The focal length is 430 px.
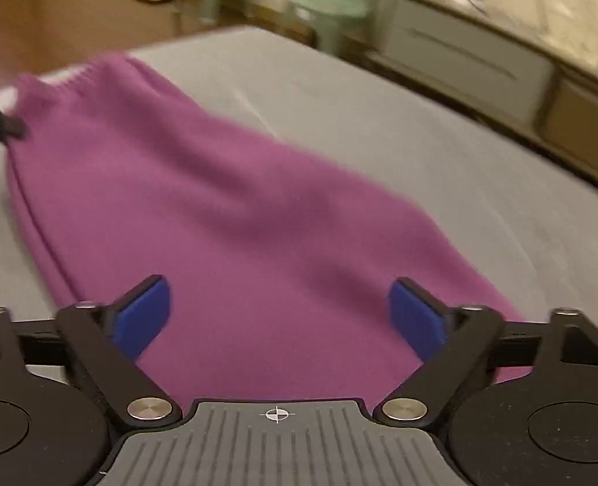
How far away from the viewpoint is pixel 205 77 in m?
0.466

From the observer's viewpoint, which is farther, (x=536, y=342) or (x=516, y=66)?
(x=516, y=66)

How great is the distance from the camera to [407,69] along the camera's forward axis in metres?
1.322

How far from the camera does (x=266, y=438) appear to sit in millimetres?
58

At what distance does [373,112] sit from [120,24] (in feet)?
6.797

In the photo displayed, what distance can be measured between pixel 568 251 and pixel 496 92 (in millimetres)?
1025

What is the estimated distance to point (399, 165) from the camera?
1.259 feet

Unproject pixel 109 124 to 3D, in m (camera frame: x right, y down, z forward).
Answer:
(-0.165, -0.100, 0.342)

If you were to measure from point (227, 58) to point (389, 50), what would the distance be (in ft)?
3.234

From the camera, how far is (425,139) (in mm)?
434

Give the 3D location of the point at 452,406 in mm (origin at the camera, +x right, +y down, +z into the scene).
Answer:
(26, 28, 67)

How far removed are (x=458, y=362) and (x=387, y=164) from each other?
1.066 feet

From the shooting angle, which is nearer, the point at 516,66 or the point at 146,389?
the point at 146,389

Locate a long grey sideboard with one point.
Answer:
[562, 93]

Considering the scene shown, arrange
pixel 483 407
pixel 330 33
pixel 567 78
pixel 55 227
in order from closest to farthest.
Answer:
1. pixel 483 407
2. pixel 55 227
3. pixel 567 78
4. pixel 330 33

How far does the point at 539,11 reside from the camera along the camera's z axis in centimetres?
120.2

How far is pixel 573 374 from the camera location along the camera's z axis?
0.065 meters

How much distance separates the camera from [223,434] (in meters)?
0.058

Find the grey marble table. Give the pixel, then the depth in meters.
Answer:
(476, 180), 0.389 meters
